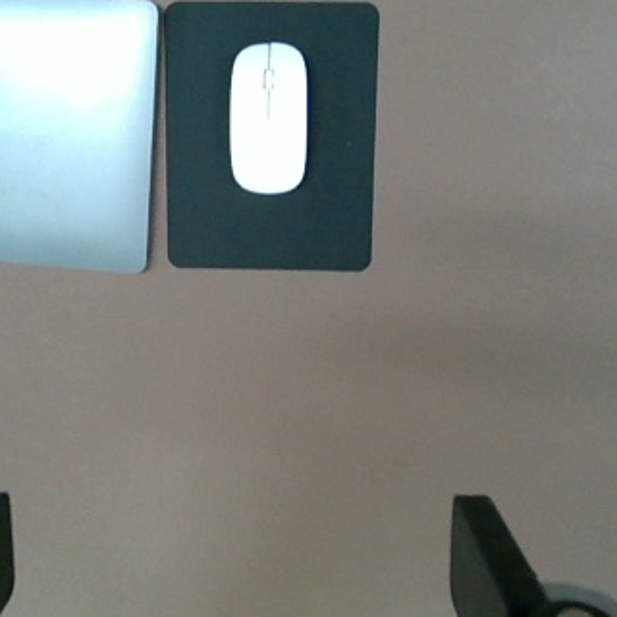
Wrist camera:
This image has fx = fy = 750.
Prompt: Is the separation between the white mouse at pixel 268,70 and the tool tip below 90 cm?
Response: yes

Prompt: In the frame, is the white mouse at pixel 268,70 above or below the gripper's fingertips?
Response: above

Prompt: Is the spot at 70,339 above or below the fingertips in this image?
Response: above

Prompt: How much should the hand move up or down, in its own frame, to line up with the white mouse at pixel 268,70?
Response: up: 16.2 cm

